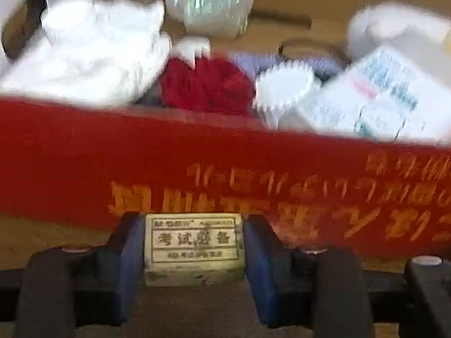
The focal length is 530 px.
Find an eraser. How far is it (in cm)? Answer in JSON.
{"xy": [195, 250], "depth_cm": 12.8}
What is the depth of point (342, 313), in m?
0.076
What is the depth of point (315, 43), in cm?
38.0
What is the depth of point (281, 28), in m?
0.393
